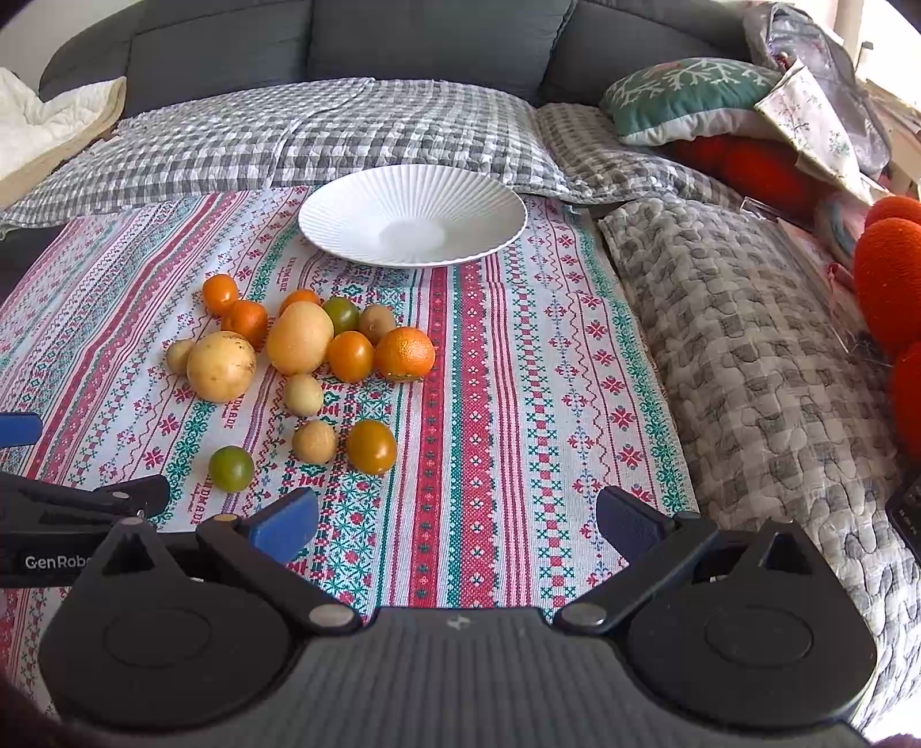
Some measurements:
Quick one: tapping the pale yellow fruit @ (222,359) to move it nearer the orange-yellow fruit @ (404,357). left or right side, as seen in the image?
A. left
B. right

A

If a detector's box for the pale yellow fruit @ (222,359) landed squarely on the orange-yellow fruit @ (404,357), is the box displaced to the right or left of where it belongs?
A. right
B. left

A

